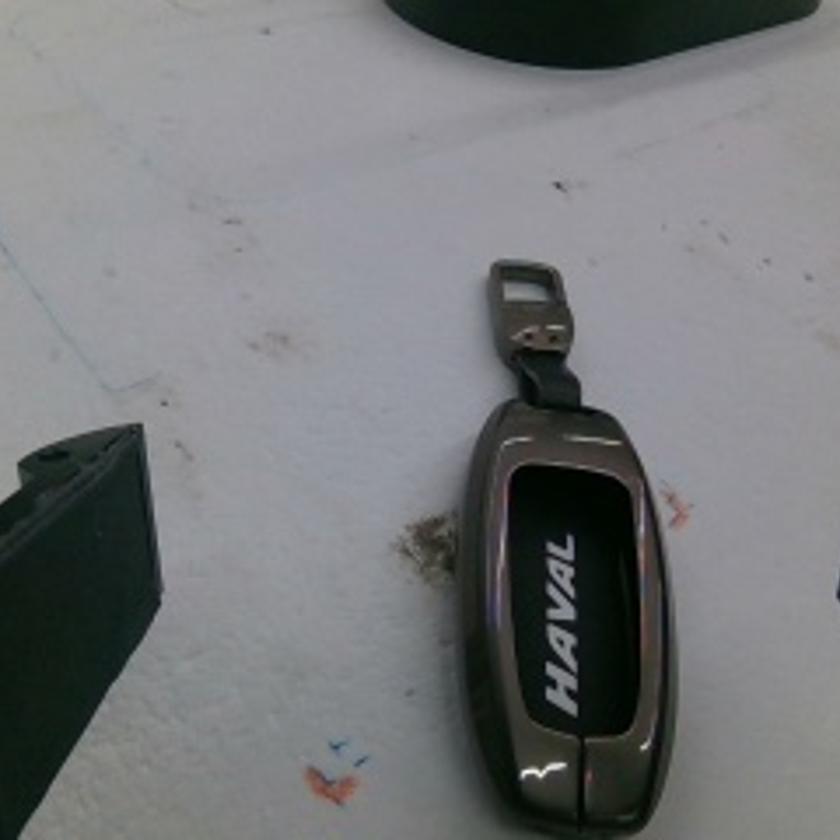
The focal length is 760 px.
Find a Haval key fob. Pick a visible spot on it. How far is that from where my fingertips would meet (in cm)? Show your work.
Where the fingertips would meet: pixel (488, 470), depth ≈ 11.4 cm
Haval key fob: pixel (565, 586), depth ≈ 15.1 cm
Forward = object depth − fingertip depth = 15.1 − 11.4 = 3.7 cm
Right of the fingertips ≈ 1.8 cm
Down from the fingertips ≈ 2.5 cm
Straight-line distance = √(forward² + right² + down²) = √(3.7² + 1.8² + 2.5²) = 4.8 cm
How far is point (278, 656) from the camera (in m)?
0.15
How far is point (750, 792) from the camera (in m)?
0.14
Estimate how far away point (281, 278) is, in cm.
22.1
